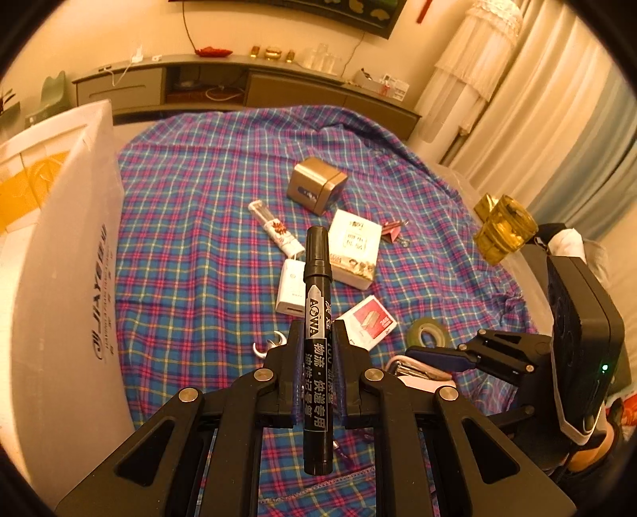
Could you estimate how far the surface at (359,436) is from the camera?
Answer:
0.153 meters, roughly.
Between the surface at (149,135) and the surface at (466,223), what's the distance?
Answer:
About 0.580 meters apart.
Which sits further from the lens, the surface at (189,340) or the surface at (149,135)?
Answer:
It's the surface at (149,135).
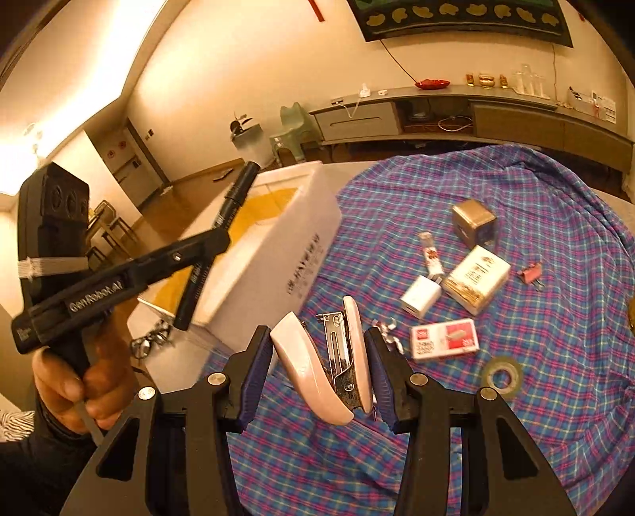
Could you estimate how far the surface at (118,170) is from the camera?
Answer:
3.761 meters, roughly.
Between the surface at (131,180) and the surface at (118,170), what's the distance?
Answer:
About 0.435 meters apart.
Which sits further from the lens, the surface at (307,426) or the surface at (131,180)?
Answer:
It's the surface at (131,180).
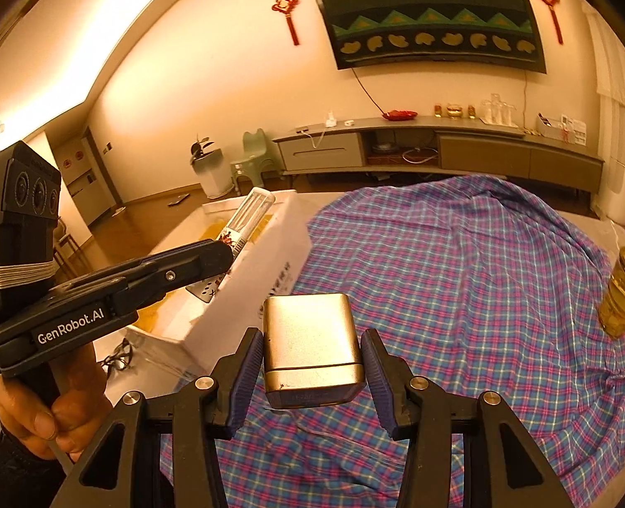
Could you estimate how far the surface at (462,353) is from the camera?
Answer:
0.234 meters, roughly.
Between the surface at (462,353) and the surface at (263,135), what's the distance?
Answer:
About 2.184 meters apart.
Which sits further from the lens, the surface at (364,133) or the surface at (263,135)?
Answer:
It's the surface at (263,135).
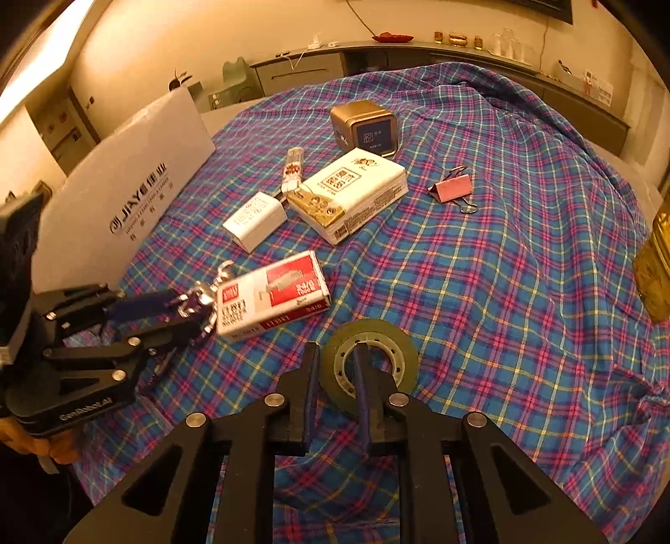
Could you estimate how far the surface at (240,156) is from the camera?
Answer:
0.286 meters, roughly.
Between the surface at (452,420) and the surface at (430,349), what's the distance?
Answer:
About 0.055 meters apart.
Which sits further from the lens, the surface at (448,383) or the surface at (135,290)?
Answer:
It's the surface at (135,290).
